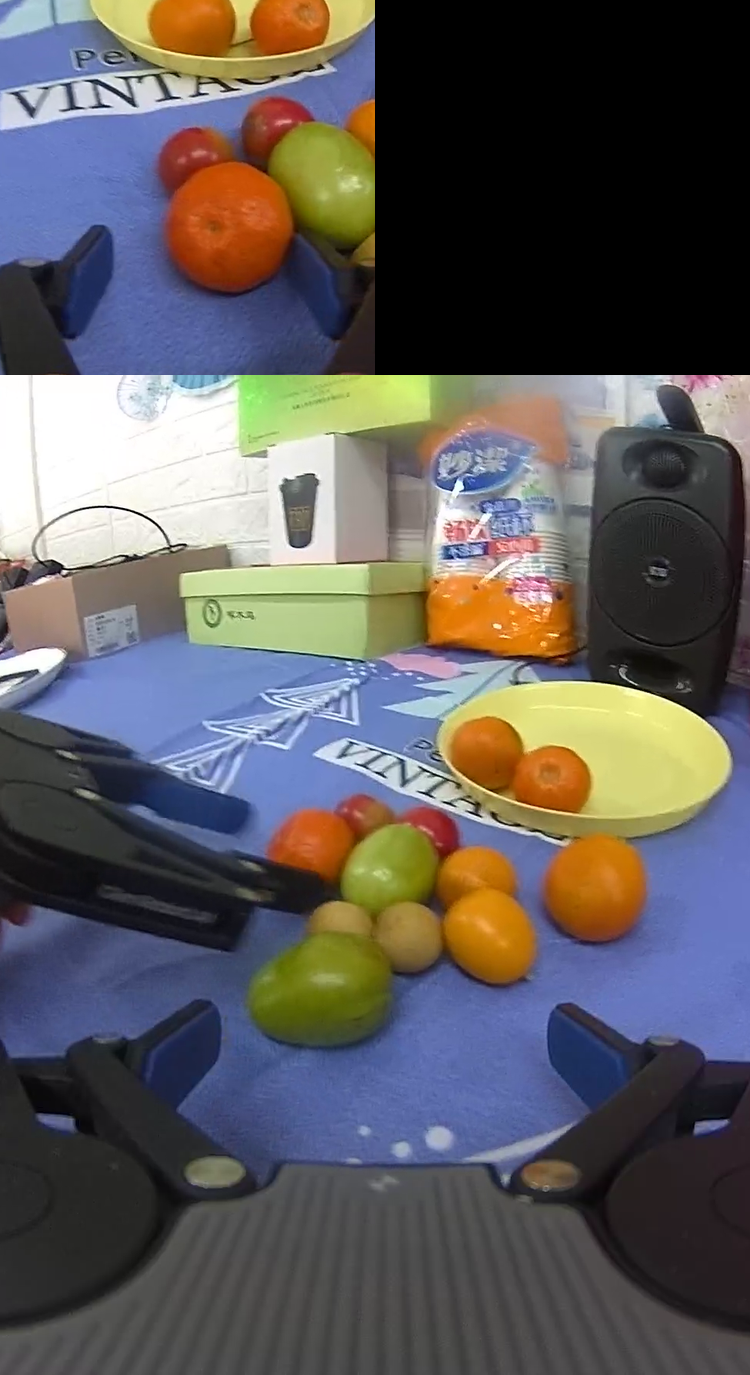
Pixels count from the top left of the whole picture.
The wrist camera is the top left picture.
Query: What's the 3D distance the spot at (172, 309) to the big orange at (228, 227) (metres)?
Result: 0.035 metres
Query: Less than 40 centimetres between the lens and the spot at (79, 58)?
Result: yes
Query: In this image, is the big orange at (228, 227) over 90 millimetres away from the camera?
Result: yes
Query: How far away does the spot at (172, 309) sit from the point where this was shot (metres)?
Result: 0.165 metres
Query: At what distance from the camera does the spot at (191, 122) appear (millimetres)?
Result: 232 millimetres
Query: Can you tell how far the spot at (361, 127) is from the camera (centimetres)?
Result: 19.0 centimetres
